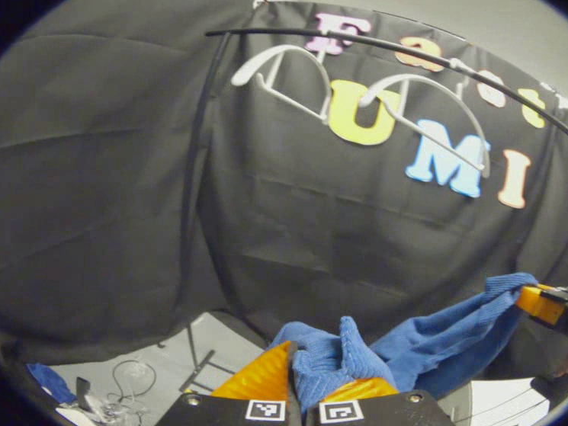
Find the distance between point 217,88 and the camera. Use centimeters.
The camera is separated from point 217,88 by 97.0cm.
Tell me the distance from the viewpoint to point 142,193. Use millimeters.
Looking through the camera, point 142,193 is about 801mm away.
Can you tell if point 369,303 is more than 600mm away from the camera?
yes
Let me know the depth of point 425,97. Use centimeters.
The distance between the lens and point 425,97 is 85.5cm.
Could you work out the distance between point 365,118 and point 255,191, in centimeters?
The segment joining point 365,118 and point 255,191 has a length of 61.9cm.
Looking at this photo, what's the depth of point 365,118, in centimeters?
The estimated depth of point 365,118 from the camera is 96.5cm.
